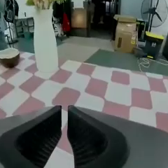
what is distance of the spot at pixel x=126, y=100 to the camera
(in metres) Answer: Relative to the camera, the spot at pixel x=126, y=100 sits at a depth of 0.316 m.
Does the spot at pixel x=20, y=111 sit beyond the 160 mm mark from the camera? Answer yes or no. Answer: yes
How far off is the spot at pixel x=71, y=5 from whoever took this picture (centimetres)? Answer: From the viewpoint of this photo, the spot at pixel x=71, y=5 is 261.3 cm away.
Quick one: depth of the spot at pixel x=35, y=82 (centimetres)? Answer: The spot at pixel x=35, y=82 appears at a camera distance of 35.0 cm.
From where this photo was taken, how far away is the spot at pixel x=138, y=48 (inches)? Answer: Along the camera's viewing axis, the spot at pixel x=138, y=48 is 87.6 in out.
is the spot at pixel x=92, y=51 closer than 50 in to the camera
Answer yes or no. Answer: no
